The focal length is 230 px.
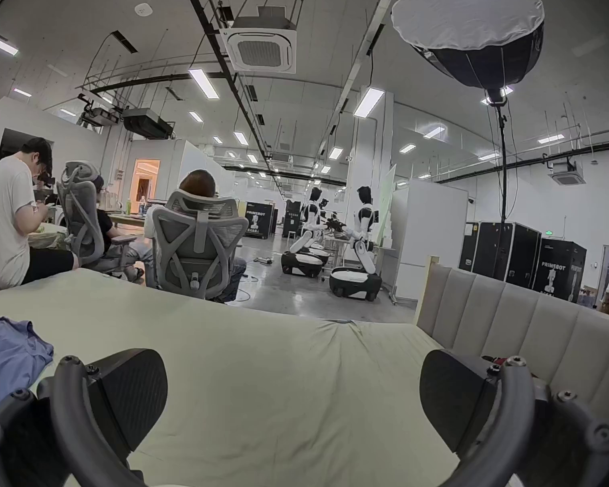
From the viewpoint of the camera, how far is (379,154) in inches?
223.40

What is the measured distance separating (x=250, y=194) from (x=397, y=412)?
784.3 cm

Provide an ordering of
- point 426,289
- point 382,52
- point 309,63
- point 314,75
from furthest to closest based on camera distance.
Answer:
point 314,75 → point 309,63 → point 382,52 → point 426,289

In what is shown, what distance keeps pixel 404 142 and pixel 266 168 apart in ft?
16.054

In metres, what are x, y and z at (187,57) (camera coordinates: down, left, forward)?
(-4.632, 2.854, 3.887)

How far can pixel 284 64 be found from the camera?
268.5cm

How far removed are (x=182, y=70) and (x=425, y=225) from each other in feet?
21.664

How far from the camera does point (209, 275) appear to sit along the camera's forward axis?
1273 millimetres

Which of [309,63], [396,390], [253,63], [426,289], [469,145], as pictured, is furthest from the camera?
[469,145]

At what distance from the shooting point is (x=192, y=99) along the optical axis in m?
6.003

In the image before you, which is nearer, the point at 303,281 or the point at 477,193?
the point at 303,281

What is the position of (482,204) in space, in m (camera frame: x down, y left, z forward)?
(-1.224, -5.705, 5.820)

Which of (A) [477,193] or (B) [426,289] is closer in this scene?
(B) [426,289]

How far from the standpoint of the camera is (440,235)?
2.887 m

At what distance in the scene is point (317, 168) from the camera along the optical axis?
302.90 inches

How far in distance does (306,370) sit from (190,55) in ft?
21.567

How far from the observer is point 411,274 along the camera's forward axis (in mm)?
2980

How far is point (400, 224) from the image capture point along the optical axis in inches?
125.03

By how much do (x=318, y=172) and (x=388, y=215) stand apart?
460.1 centimetres

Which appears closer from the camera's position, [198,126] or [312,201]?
[312,201]

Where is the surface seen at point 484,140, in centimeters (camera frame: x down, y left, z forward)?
(-352.6, -632.5, 582.6)

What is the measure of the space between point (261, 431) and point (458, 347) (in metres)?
0.808

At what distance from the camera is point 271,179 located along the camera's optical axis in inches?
305.42
